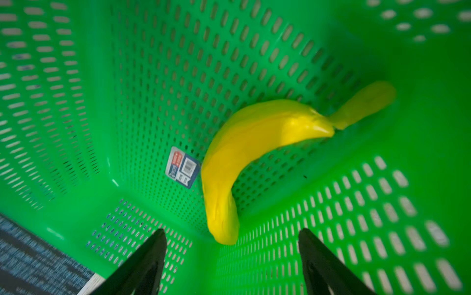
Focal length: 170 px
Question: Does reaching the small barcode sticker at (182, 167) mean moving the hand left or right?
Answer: Left

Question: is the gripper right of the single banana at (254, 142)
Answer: No

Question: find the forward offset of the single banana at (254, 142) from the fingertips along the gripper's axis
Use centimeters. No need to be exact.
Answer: 4 centimeters

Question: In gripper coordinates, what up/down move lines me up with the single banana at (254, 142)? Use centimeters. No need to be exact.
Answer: Up by 4 centimeters

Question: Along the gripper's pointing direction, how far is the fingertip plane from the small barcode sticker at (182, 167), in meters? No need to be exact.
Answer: 0.10 meters

